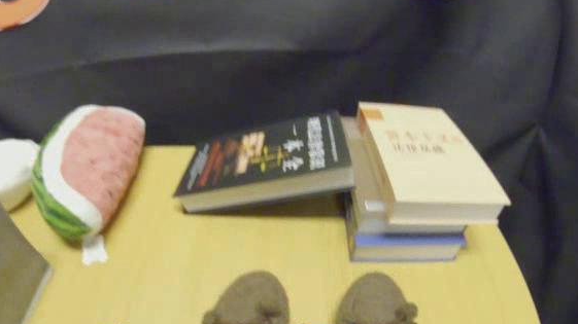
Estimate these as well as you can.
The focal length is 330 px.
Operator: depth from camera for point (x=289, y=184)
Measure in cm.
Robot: 43.7
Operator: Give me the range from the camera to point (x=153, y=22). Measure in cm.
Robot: 60.1
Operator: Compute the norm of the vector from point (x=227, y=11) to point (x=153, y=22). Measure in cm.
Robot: 15.9
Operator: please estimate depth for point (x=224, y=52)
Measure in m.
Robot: 0.661
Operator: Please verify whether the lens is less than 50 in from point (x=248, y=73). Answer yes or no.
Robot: yes
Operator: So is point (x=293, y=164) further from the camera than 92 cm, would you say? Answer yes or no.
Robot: no
